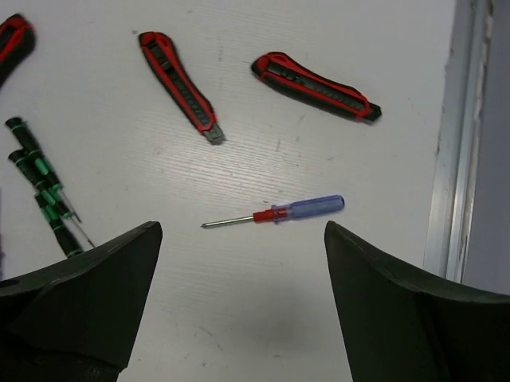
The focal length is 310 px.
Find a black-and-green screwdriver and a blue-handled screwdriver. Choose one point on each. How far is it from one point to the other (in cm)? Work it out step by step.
Black-and-green screwdriver: at (18, 127), depth ≈ 36.1 cm
Blue-handled screwdriver: at (319, 206), depth ≈ 34.8 cm
Difference in the image plane ≈ 36.1 cm
Depth difference = 36.1 - 34.8 = 1.3 cm
Straight-line distance = √(difference in the image plane² + depth difference²) = √(36.1² + 1.3²) = 36.1 cm
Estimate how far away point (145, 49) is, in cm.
36.7
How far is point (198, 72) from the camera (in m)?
0.38
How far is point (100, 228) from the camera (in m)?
0.36
